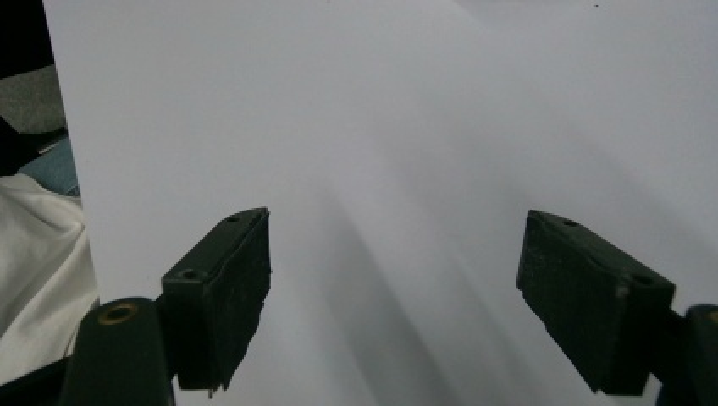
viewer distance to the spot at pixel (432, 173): 14.8 centimetres.
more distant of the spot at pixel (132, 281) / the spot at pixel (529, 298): The spot at pixel (132, 281).
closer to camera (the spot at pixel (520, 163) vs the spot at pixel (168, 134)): The spot at pixel (520, 163).
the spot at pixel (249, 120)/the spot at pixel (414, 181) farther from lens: The spot at pixel (249, 120).
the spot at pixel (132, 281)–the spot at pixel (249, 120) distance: 8.8 centimetres.
